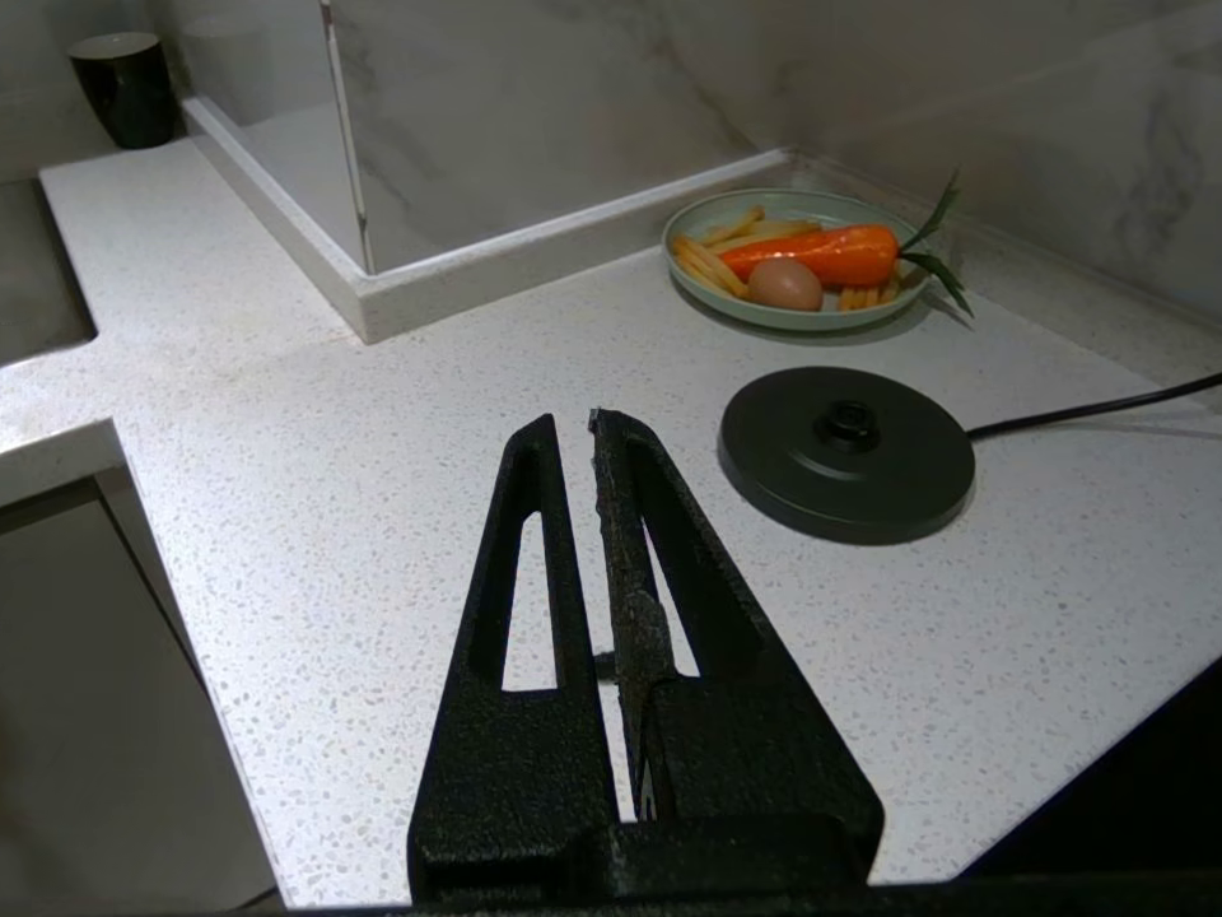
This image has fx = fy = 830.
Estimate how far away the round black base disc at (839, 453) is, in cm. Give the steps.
Actual span ≈ 13.4 cm
Edge pixels: (720, 427), (971, 483)
Span in pixels = sqrt((971 - 720)^2 + (483 - 427)^2) = 257 px
Distance = focal length * actual span / span in pixels = 830 * 13.4 / 257 = 43.3 cm
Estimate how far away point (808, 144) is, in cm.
69.5
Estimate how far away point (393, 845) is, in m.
0.323
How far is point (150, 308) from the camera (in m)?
0.630
